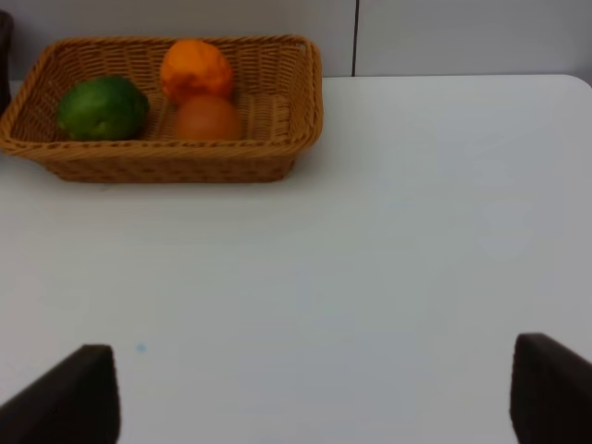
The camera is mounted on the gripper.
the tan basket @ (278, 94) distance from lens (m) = 0.640
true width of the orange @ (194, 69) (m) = 0.073
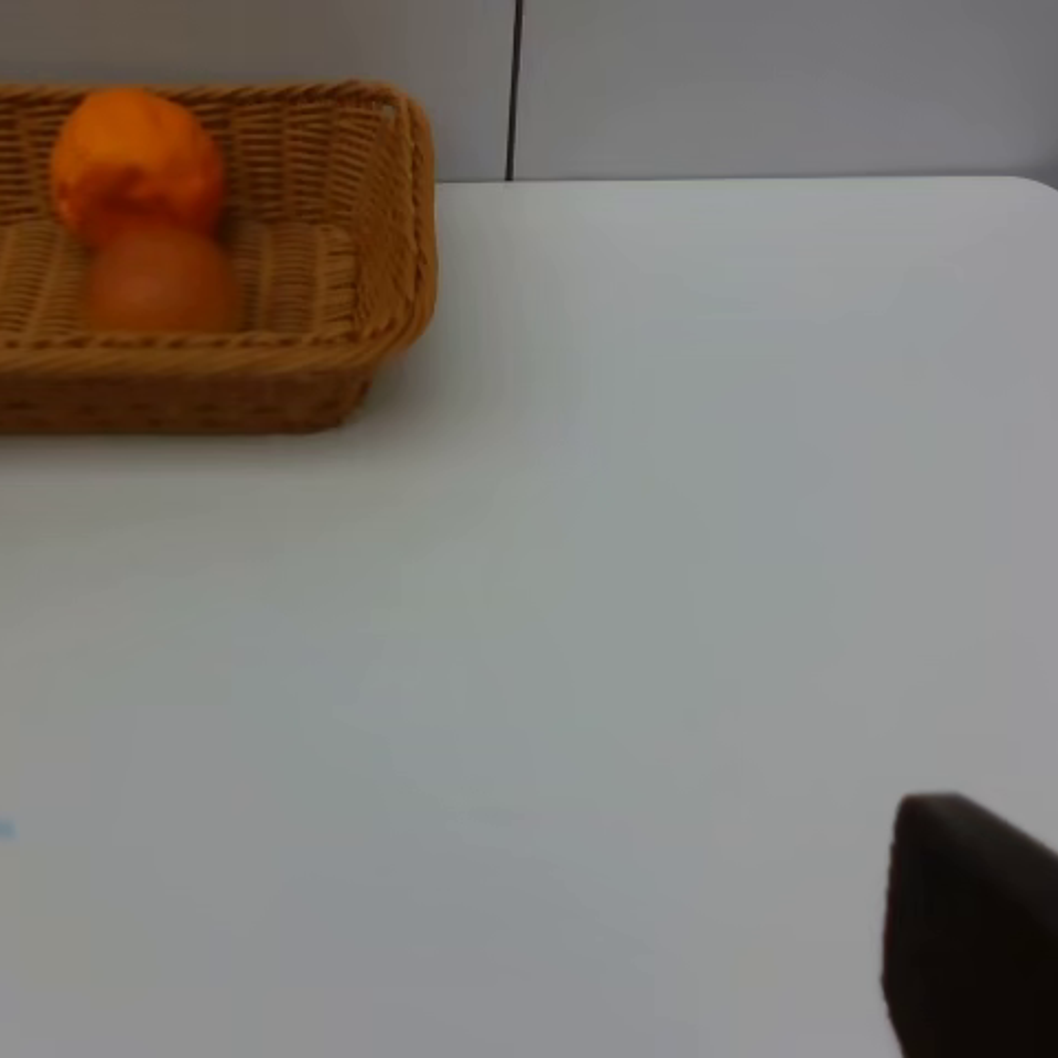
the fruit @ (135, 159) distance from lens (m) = 0.559
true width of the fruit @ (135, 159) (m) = 0.072
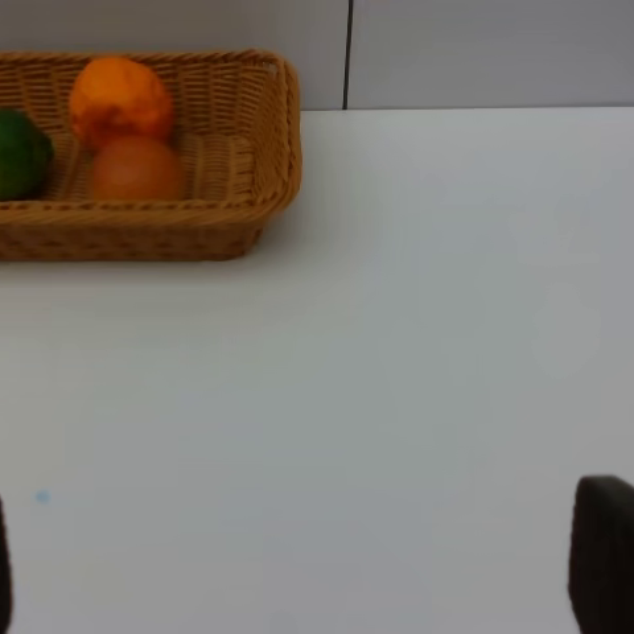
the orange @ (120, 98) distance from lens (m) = 0.560
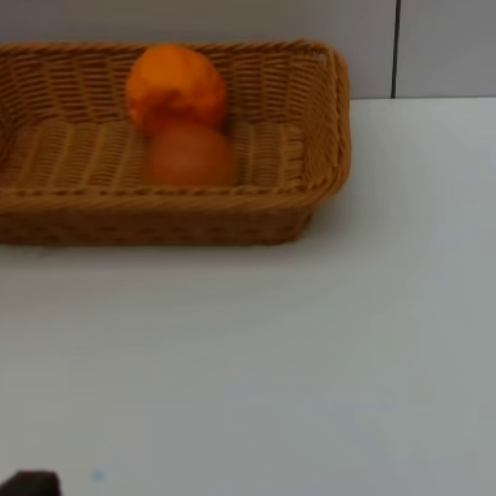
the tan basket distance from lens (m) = 0.624
